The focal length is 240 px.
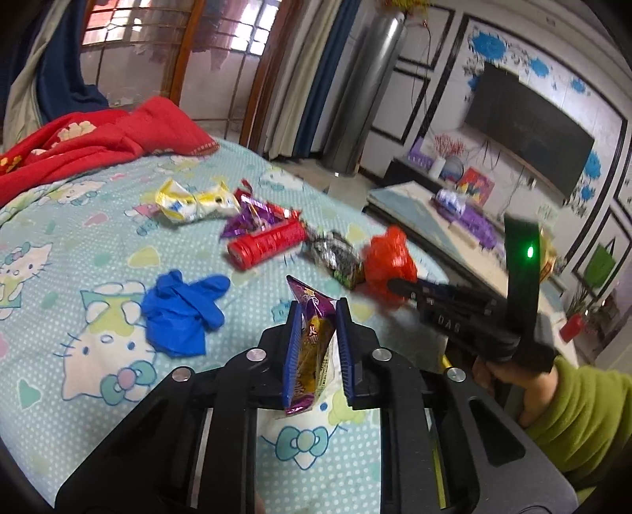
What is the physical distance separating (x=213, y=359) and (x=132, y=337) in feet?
0.23

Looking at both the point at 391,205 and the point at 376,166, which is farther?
the point at 376,166

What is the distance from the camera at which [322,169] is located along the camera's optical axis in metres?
2.40

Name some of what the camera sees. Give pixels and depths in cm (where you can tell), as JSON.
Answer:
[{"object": "purple-and-yellow snack wrapper", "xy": [311, 351], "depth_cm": 10.9}, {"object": "bed", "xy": [79, 237]}]

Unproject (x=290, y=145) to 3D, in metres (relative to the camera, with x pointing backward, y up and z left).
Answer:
(-2.017, 0.949, 0.228)

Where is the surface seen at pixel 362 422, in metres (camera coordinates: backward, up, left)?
(-0.148, -0.128, -0.035)

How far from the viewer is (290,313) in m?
0.11

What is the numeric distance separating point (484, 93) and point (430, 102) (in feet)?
1.92

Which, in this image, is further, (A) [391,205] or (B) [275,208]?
(A) [391,205]

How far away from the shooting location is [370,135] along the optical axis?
7.821ft

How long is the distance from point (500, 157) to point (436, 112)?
2.480ft

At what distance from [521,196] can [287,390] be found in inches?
97.92

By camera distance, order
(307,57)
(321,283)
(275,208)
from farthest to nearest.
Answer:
(307,57), (275,208), (321,283)

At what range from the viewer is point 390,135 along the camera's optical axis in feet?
7.41

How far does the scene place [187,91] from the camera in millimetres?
1309

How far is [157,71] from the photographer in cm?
102.4

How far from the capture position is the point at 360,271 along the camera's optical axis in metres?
0.28

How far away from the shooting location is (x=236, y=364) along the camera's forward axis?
0.07m
